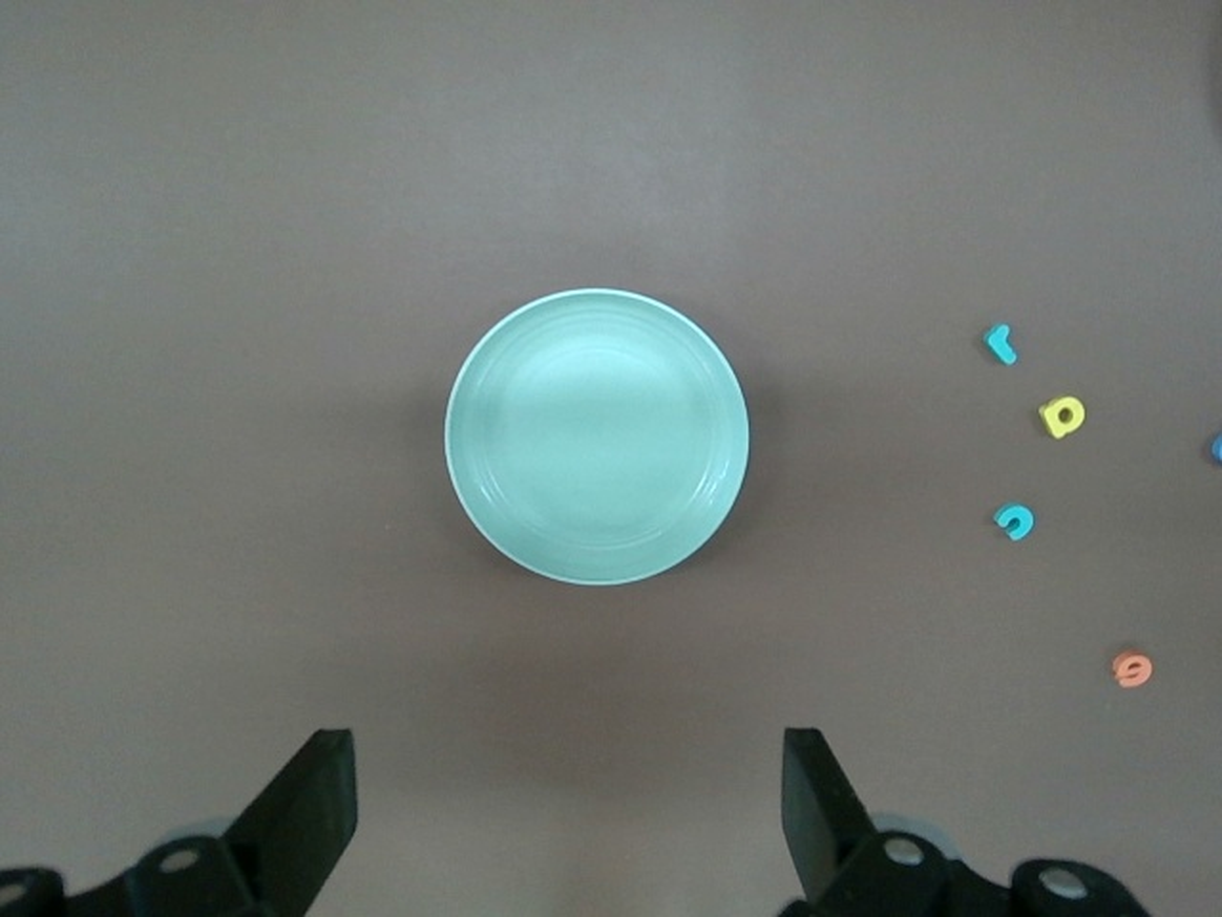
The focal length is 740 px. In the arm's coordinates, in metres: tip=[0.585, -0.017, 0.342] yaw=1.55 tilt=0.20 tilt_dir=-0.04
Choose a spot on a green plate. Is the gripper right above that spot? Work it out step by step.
Green plate: pixel (596, 419)
Where the gripper would land: (602, 412)
Gap right in the picture ~ -0.004 m
Gap up in the picture ~ -0.004 m
Picture right, in the arm's axes = (cos(yaw), sin(yaw)) = (cos(1.55), sin(1.55)) = (0.021, 1.000)
Picture up, in the arm's axes = (-sin(yaw), cos(yaw)) = (-1.000, 0.021)
Move = gap right * picture right + gap up * picture up = -0.004 * (0.021, 1.000) + (-0.004) * (-1.000, 0.021) = (0.004, -0.004) m
New position = tip + move = (0.585, -0.017) + (0.004, -0.004) = (0.589, -0.021) m
Distance to move = sqrt(0.004**2 + (-0.004)**2) = 0.006 m
Lined up (within 0.02 m)? 0.006 < 0.02, so yes
